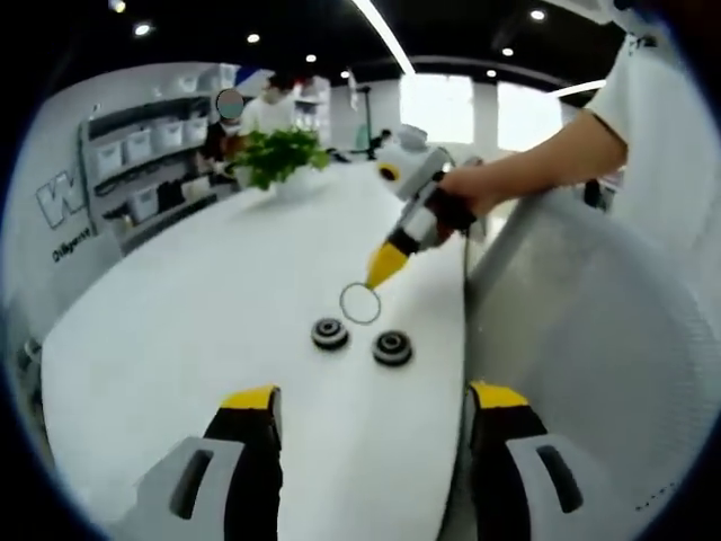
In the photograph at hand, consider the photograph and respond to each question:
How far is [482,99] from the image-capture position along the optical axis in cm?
355.6

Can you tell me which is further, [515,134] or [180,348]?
[515,134]

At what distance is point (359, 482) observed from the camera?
14.2 cm

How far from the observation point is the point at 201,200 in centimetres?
216.3

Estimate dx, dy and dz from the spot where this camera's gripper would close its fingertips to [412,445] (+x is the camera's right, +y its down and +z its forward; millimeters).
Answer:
(35, 89, 53)

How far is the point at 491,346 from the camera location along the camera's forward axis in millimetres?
256

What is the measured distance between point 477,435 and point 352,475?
14.2 cm

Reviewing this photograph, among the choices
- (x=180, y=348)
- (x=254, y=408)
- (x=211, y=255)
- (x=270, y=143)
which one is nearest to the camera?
(x=254, y=408)

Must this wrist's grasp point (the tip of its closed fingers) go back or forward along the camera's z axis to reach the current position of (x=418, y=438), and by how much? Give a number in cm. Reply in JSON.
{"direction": "forward", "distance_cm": 5.9}

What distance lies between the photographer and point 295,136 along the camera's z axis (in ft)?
2.414

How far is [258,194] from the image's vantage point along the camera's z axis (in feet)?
3.511

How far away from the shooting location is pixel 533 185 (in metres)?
0.239

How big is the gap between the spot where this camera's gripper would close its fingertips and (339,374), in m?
0.136

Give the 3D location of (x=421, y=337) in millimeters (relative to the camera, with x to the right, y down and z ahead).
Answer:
(65, 73, 277)

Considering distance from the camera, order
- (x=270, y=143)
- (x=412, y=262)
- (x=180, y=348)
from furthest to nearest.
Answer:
(x=270, y=143)
(x=412, y=262)
(x=180, y=348)

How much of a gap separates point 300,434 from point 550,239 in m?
0.344

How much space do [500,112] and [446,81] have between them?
129.7cm

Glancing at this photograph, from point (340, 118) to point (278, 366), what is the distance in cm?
545.6

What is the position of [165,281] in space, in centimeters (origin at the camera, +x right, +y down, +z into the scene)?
(-48.7, 1.1, 42.1)

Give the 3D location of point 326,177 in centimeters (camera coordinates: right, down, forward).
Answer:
(-23.6, -55.8, 125.2)

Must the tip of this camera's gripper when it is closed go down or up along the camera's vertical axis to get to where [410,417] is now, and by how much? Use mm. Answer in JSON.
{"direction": "down", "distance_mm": 73}

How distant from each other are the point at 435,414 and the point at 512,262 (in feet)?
0.751

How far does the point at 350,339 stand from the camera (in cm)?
28.1

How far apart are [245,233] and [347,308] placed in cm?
45.4

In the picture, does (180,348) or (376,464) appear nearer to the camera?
(376,464)

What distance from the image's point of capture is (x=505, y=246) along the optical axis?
0.311 metres

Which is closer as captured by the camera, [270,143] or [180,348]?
[180,348]
